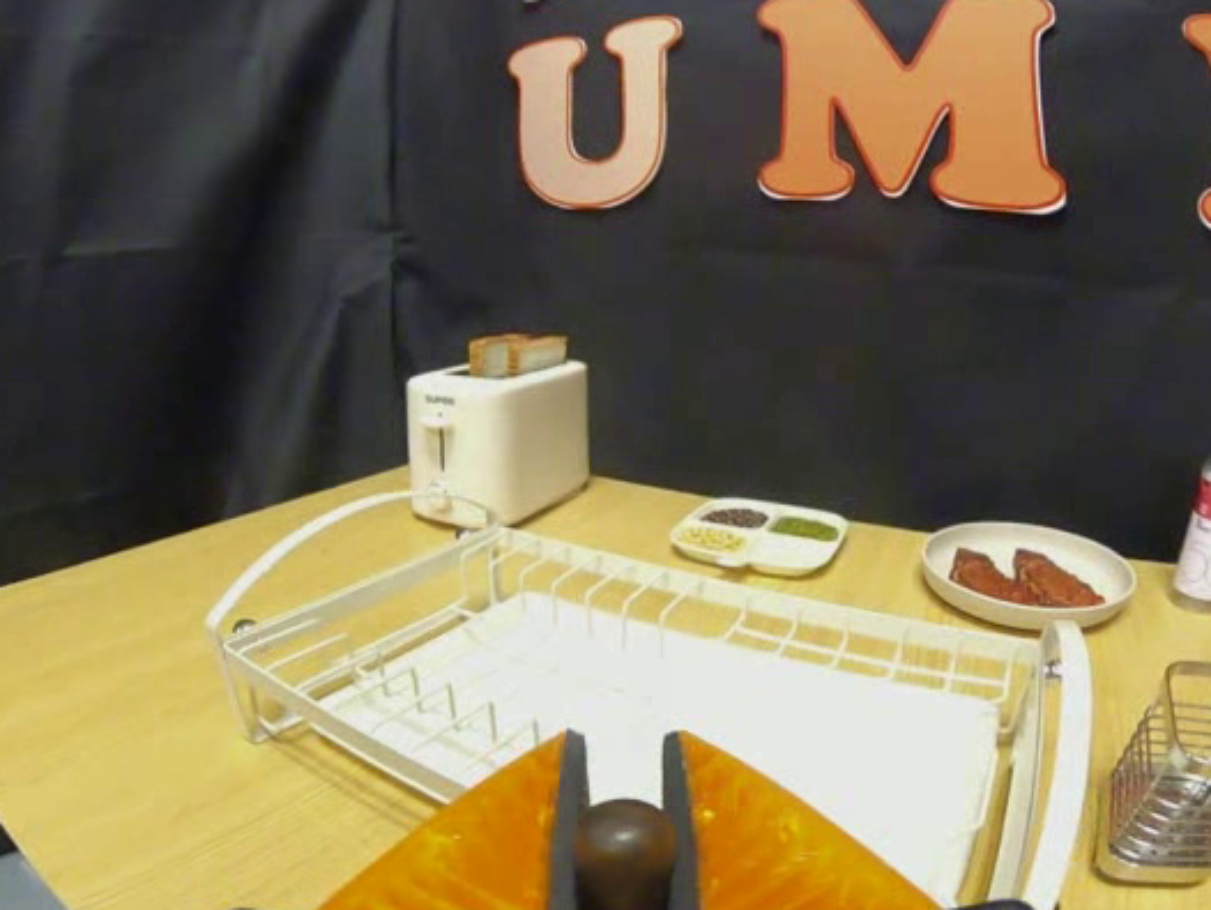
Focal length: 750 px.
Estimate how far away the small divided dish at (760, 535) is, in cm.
66.9
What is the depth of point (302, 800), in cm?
30.1
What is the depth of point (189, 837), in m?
0.259
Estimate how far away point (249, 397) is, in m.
1.001
